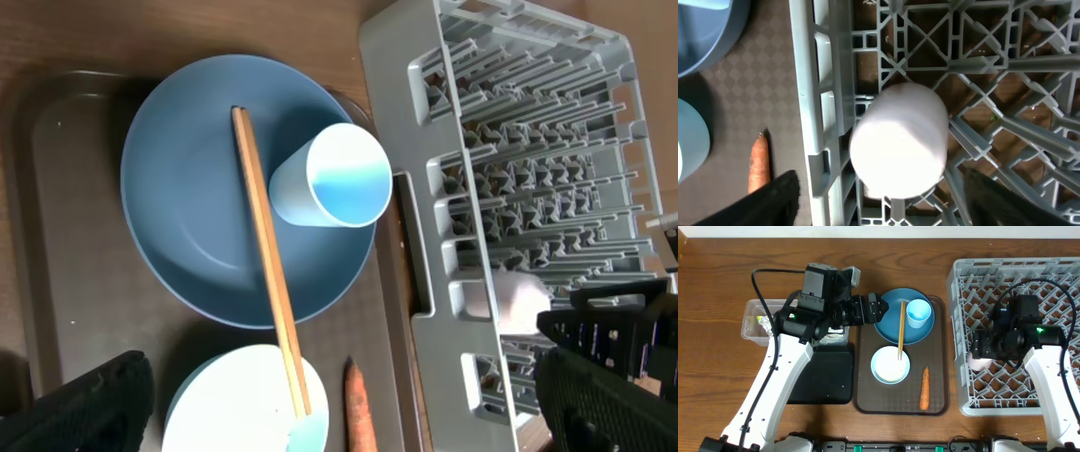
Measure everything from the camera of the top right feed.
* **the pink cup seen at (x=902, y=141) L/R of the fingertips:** right
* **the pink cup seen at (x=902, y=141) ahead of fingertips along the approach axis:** 2.3 centimeters
